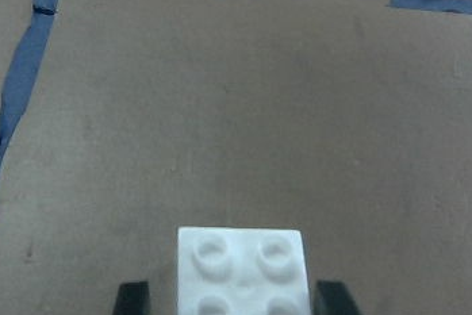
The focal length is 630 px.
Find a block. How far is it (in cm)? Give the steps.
Position in the image: (244, 310)
Endpoints: (177, 303), (310, 306)
Size in the image = √((310 − 177)² + (306 − 303)²) = 133 px
Actual size ≈ 3.1 cm
Distance from the camera = focal length × actual size ÷ size in the image = 630 × 3.1 ÷ 133 = 14.7 cm
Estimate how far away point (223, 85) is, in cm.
21.7
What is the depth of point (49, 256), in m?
0.173
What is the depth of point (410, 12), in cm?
24.9
